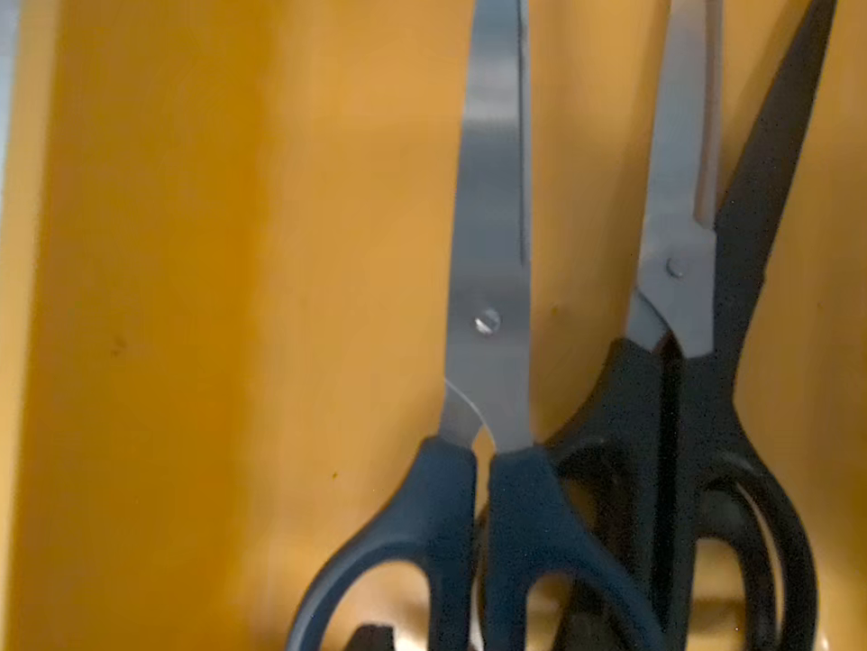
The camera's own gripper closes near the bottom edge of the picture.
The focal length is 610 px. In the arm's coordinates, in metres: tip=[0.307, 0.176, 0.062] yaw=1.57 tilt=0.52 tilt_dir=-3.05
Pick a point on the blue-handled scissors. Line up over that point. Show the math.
Blue-handled scissors: at (538, 536)
Going straight down, the gripper lands at: (467, 644)
Gap right in the image ≈ 0.011 m
Gap up in the image ≈ 0.019 m
Image right, in the arm's axes = (cos(yaw), sin(yaw)) = (cos(1.57), sin(1.57)) = (0.001, 1.000)
Image up, in the arm's axes = (-sin(yaw), cos(yaw)) = (-1.000, 0.001)
Move = gap right * image right + gap up * image up = 0.011 * (0.001, 1.000) + 0.019 * (-1.000, 0.001) = (-0.019, 0.011) m
New position = tip + move = (0.307, 0.176) + (-0.019, 0.011) = (0.288, 0.187) m
Length of the move = sqrt((-0.019)^2 + 0.011^2) = 0.022 m
Lined up before the move (within 0.02 m)? 0.022 >= 0.02, so no
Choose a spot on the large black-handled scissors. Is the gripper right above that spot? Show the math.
Large black-handled scissors: at (652, 443)
Going straight down, the gripper lands at: (467, 644)
Gap right in the image ≈ 0.037 m
Gap up in the image ≈ 0.024 m
Image right, in the arm's axes = (cos(yaw), sin(yaw)) = (cos(1.57), sin(1.57)) = (0.001, 1.000)
Image up, in the arm's axes = (-sin(yaw), cos(yaw)) = (-1.000, 0.001)
Move = gap right * image right + gap up * image up = 0.037 * (0.001, 1.000) + 0.024 * (-1.000, 0.001) = (-0.024, 0.037) m
New position = tip + move = (0.307, 0.176) + (-0.024, 0.037) = (0.283, 0.213) m
Length of the move = sqrt((-0.024)^2 + 0.037^2) = 0.044 m
Lined up (within 0.02 m)? 0.044 >= 0.02, so no
